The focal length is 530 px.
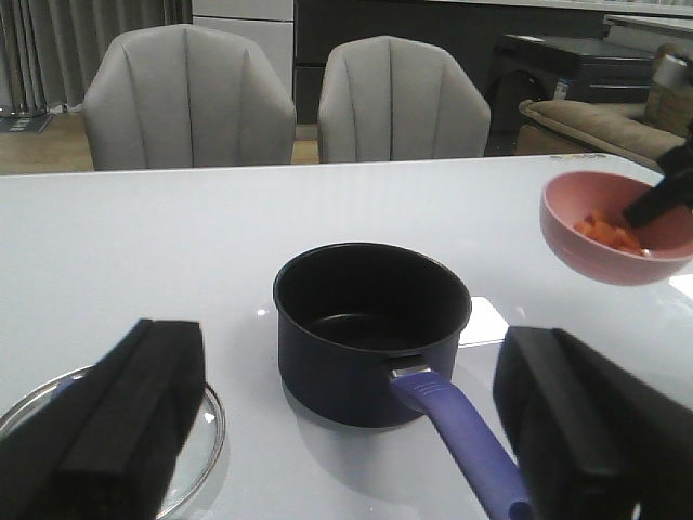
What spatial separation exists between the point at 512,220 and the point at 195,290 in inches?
19.19

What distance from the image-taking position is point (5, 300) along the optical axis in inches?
21.72

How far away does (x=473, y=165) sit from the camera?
1.034 metres

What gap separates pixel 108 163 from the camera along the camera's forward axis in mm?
1220

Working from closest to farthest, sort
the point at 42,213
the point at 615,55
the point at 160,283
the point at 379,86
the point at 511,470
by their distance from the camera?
the point at 511,470 < the point at 160,283 < the point at 42,213 < the point at 379,86 < the point at 615,55

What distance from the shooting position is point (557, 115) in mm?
1802

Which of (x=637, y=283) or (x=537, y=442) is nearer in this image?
(x=537, y=442)

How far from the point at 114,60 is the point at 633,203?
1.139 meters

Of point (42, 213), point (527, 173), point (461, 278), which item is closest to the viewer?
point (461, 278)

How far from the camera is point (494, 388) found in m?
0.107

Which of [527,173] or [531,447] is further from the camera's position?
[527,173]

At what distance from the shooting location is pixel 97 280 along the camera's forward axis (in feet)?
1.959

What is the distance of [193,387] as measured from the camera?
0.313 feet

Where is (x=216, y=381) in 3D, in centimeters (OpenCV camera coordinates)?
(-11.5, 12.8, 46.7)

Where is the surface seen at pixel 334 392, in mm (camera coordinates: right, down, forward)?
(-10, 122, 415)

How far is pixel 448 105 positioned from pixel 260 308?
40.47 inches

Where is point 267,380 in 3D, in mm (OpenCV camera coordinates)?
(-71, 129, 473)

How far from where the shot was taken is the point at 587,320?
1.929ft

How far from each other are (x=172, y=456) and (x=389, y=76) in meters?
1.431

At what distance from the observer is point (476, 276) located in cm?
65.7

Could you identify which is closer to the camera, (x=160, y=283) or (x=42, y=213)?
(x=160, y=283)

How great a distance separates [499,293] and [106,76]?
100.8 centimetres

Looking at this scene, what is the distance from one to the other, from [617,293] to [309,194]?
459mm
